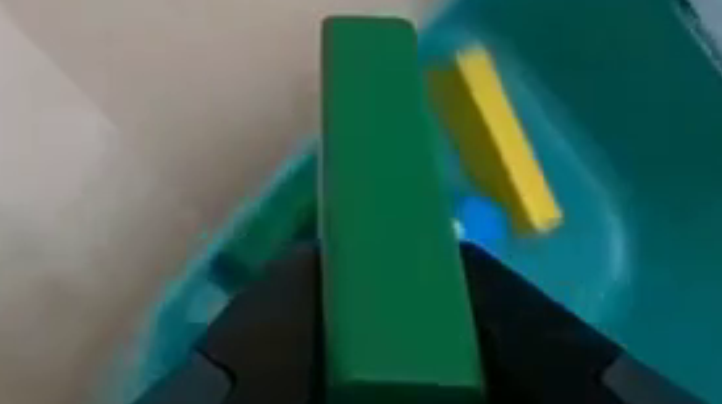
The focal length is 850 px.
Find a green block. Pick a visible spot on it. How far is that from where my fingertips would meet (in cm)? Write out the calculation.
Where the fingertips would meet: pixel (381, 273), depth ≈ 10.9 cm
Green block: pixel (376, 255), depth ≈ 8.9 cm
Ahead = object depth - fingertip depth = 8.9 - 10.9 = -2.0 cm
Right of the fingertips ≈ -0.2 cm
Down from the fingertips ≈ -0.5 cm
Straight-line distance = √(ahead² + right² + down²) = √((-2.0)² + (-0.2)² + (-0.5)²) = 2.1 cm
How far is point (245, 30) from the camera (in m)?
0.324
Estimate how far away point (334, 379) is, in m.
0.075
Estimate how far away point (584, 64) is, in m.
0.353
